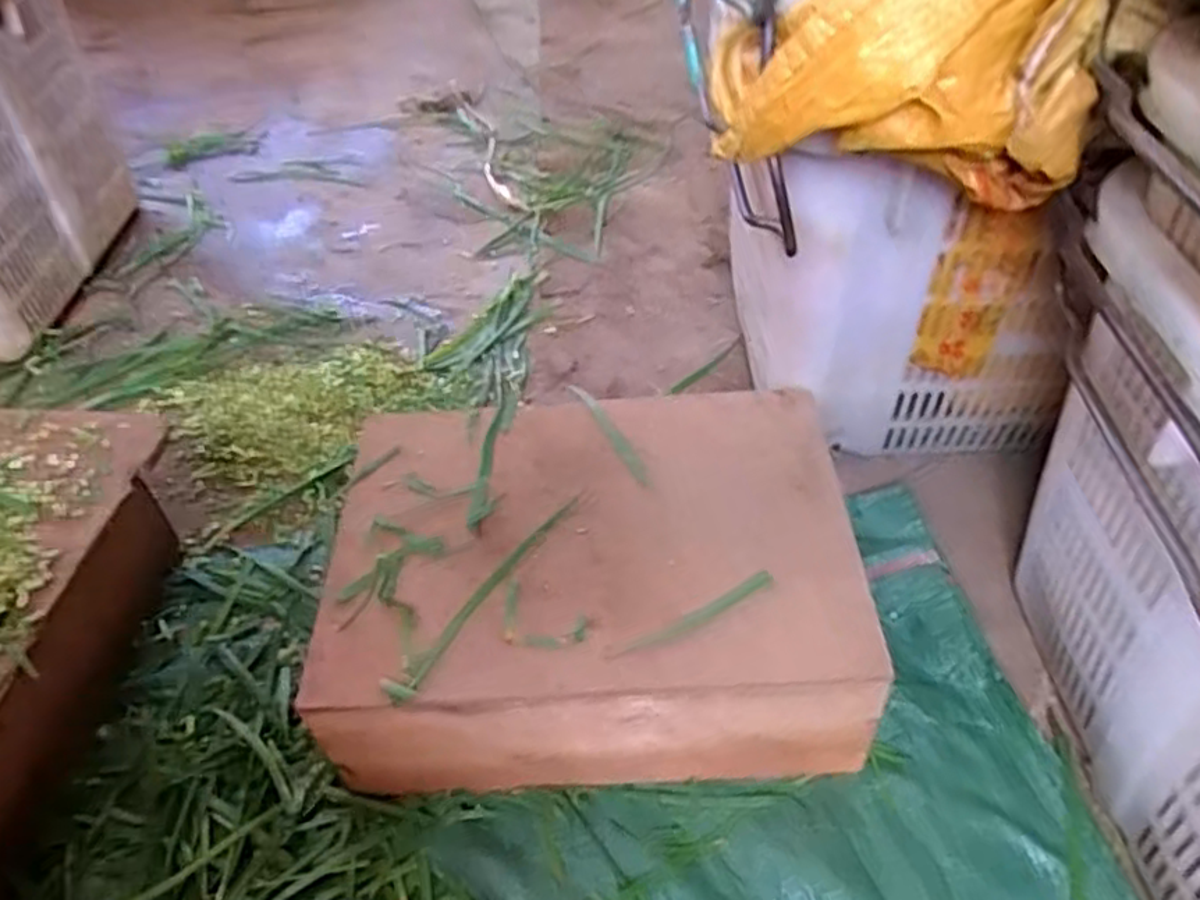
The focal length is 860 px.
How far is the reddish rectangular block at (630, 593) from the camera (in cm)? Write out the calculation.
Edge pixels: (295, 699), (892, 670)
Actual span ≈ 45.6 cm
Span in pixels = sqrt((892 - 295)^2 + (699 - 670)^2) = 598 px
Depth = focal length * actual span / span in pixels = 860 * 45.6 / 598 = 65.6 cm
